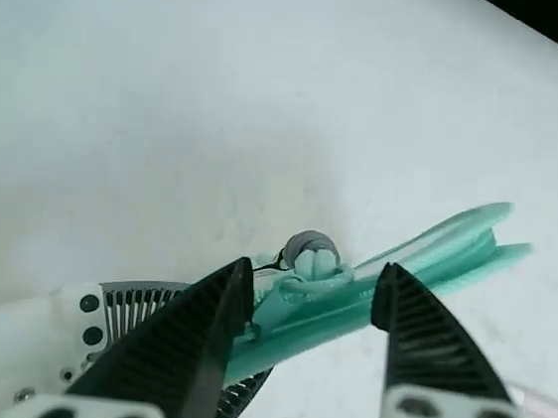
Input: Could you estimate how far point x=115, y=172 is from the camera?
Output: Around 34.6 centimeters
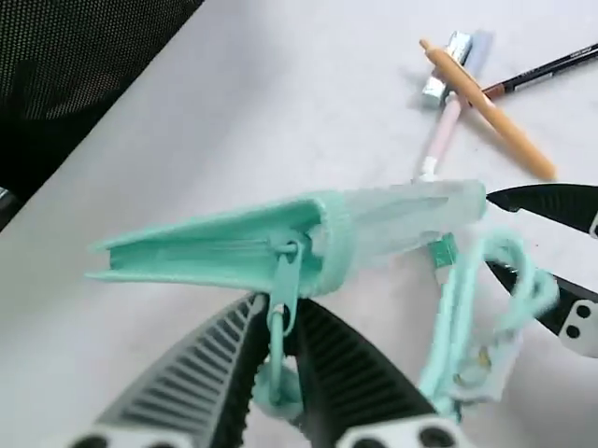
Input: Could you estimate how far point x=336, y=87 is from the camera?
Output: Around 32.3 centimeters
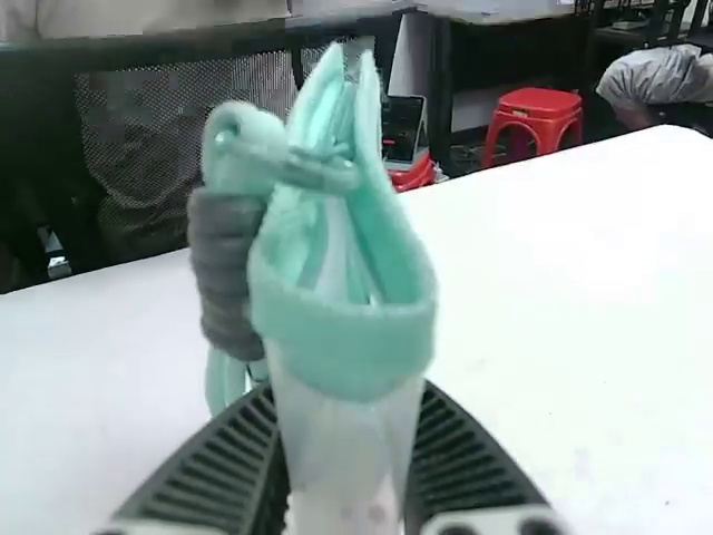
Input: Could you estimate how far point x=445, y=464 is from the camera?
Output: Around 11.8 centimeters
